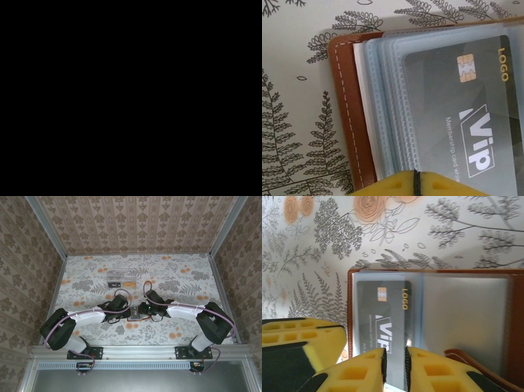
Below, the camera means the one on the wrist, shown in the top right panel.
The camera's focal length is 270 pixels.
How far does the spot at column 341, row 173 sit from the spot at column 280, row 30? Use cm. about 6.0 cm
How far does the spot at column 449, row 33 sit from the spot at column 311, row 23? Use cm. about 5.4 cm
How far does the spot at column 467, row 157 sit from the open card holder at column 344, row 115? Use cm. about 5.6 cm
